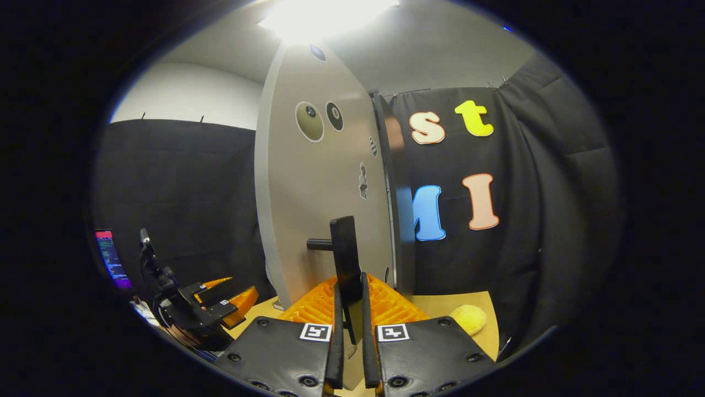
The spot at pixel column 471, row 193 lies at roughly 69.9 centimeters from the camera.
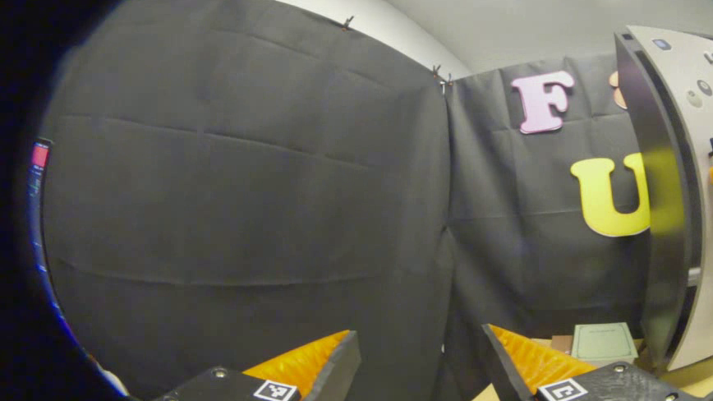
The spot at pixel column 243, row 173 lies at roughly 63.6 centimeters from the camera.
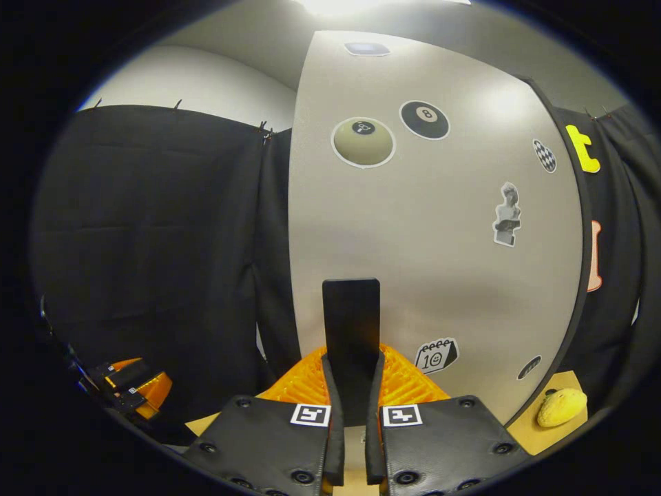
The spot at pixel column 266, row 277 lies at roughly 78.0 centimeters from the camera.
